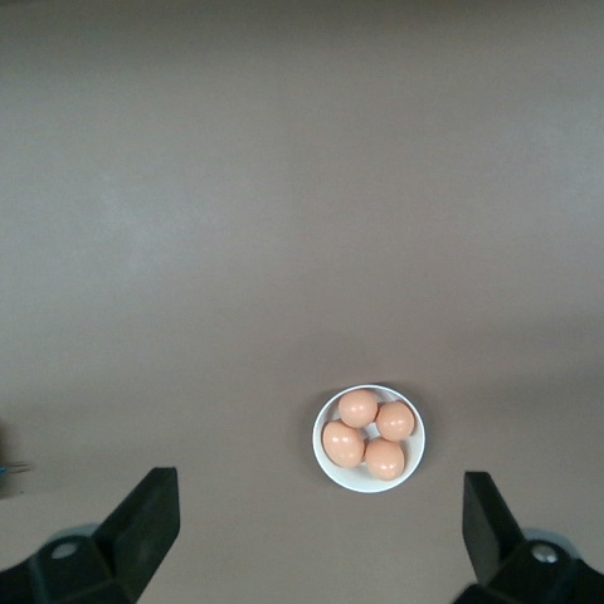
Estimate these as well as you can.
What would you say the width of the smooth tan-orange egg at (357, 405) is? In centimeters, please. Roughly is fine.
4

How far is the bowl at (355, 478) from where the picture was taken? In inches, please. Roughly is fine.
21

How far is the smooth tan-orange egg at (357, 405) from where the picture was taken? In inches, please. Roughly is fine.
20

